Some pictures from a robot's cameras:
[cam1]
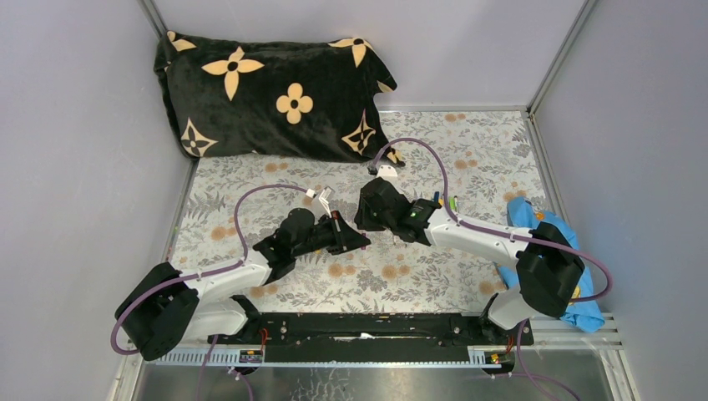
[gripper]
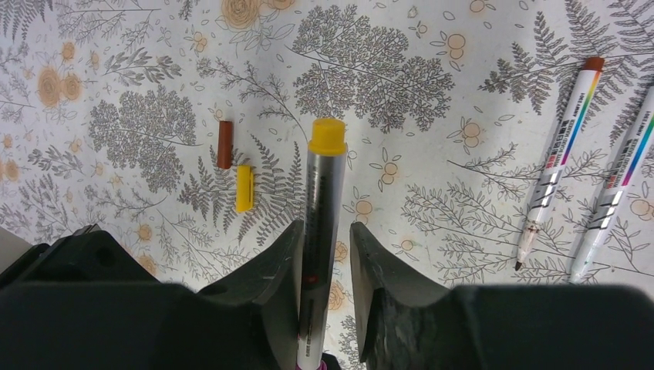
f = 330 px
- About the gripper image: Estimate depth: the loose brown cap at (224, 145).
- 29.1 centimeters, roughly.
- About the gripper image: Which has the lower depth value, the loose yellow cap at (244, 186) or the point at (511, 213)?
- The point at (511, 213) is closer.
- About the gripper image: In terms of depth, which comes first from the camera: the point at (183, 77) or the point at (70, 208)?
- Going with the point at (183, 77).
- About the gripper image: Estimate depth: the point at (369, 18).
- The point at (369, 18) sits about 24.0 centimeters away.
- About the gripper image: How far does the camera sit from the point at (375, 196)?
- It's roughly 25.5 centimeters from the lens.
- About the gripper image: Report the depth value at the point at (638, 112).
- The depth is 19.0 centimeters.
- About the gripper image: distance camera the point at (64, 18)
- It's roughly 36.2 centimeters from the lens.
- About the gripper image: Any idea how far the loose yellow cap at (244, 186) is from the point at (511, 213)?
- Close to 20.7 centimeters.
